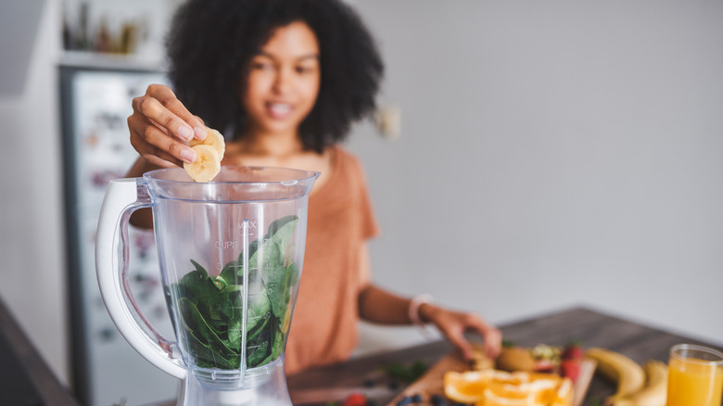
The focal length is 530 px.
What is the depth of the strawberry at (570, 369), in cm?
100.8
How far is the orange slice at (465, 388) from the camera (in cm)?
90.9
